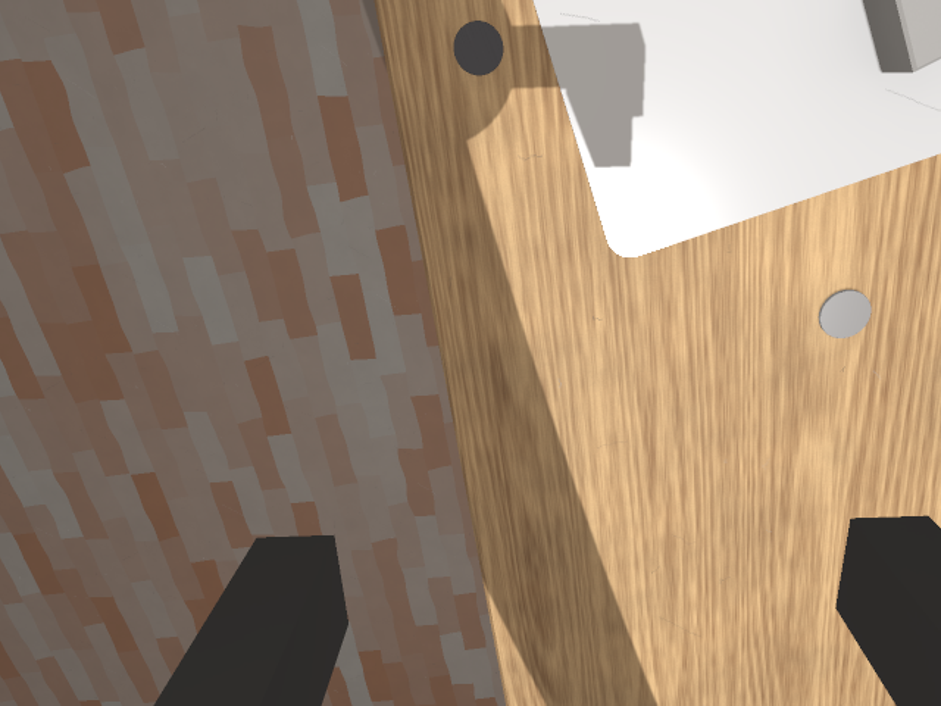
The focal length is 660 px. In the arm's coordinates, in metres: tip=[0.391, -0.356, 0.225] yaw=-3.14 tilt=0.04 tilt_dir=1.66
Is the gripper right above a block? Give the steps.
Block: at (927, 30)
Going straight down, the gripper lands at: (548, 272)
Error right in the image ~ 0.139 m
Error up in the image ~ 0.095 m
Image right, in the arm's axes = (cos(yaw), sin(yaw)) = (cos(-3.14), sin(-3.14)) = (-1.000, -0.002)
Image up, in the arm's axes = (-sin(yaw), cos(yaw)) = (0.002, -1.000)
Move = error right * image right + error up * image up = 0.139 * (-1.000, -0.002) + 0.095 * (0.002, -1.000) = (-0.139, -0.095) m
New position = tip + move = (0.391, -0.356) + (-0.139, -0.095) = (0.252, -0.451) m
Length of the move = sqrt((-0.139)**2 + (-0.095)**2) = 0.168 m
Lined up (within 0.02 m)? 0.168 >= 0.02, so no
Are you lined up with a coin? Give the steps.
Coin: at (478, 47)
Going straight down, the gripper lands at: (548, 272)
Error right in the image ~ -0.027 m
Error up in the image ~ 0.094 m
Image right, in the arm's axes = (cos(yaw), sin(yaw)) = (cos(-3.14), sin(-3.14)) = (-1.000, -0.002)
Image up, in the arm's axes = (-sin(yaw), cos(yaw)) = (0.002, -1.000)
Move = error right * image right + error up * image up = -0.027 * (-1.000, -0.002) + 0.094 * (0.002, -1.000) = (0.027, -0.094) m
New position = tip + move = (0.391, -0.356) + (0.027, -0.094) = (0.418, -0.450) m
Length of the move = sqrt(0.027**2 + (-0.094)**2) = 0.098 m
Lined up (within 0.02 m)? 0.098 >= 0.02, so no
